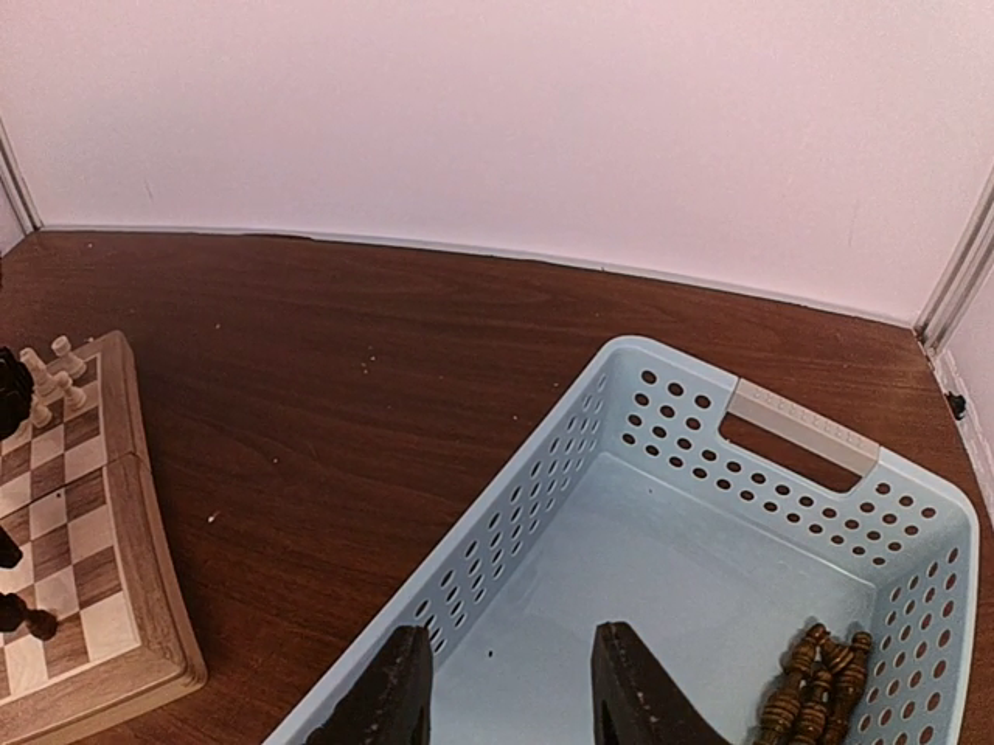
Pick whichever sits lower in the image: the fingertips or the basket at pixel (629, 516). the fingertips
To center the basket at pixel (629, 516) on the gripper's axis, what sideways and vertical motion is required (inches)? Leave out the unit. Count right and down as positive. (2.6, 3.7)
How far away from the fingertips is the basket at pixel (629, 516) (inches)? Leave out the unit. 7.6
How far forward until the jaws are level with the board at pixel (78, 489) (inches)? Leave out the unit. 5.0
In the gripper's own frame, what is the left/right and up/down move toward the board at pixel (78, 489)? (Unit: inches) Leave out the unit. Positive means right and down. (-10.2, 3.0)
